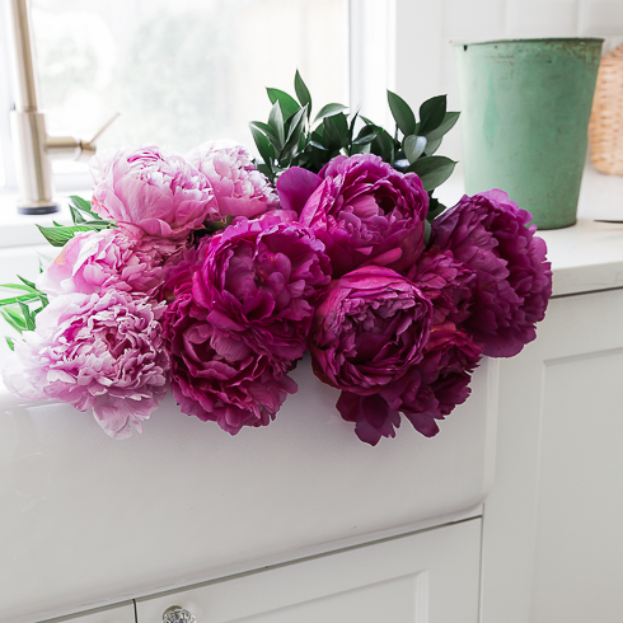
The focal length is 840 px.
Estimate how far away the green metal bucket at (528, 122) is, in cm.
101.4
